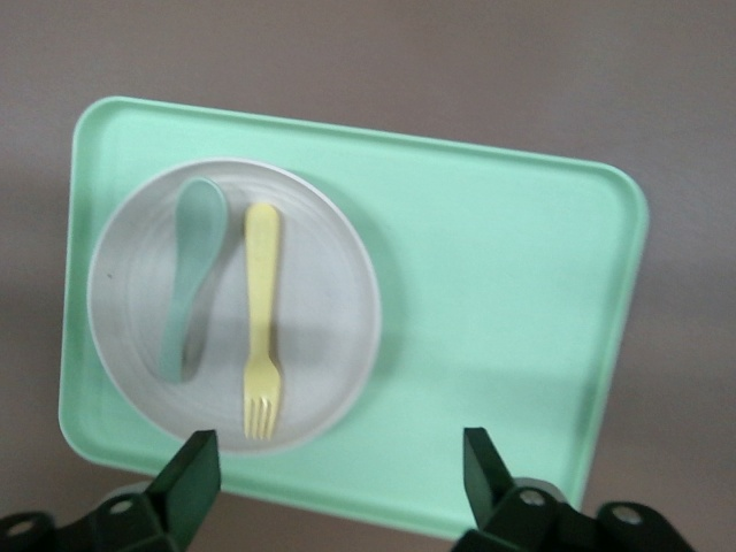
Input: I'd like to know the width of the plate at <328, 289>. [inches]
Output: 7.6 inches
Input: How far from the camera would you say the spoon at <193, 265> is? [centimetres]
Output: 29.7 centimetres
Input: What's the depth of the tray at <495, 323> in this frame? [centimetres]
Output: 29.6 centimetres
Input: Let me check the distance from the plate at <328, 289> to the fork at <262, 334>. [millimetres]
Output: 55 millimetres
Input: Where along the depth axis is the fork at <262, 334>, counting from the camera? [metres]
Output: 0.305 metres
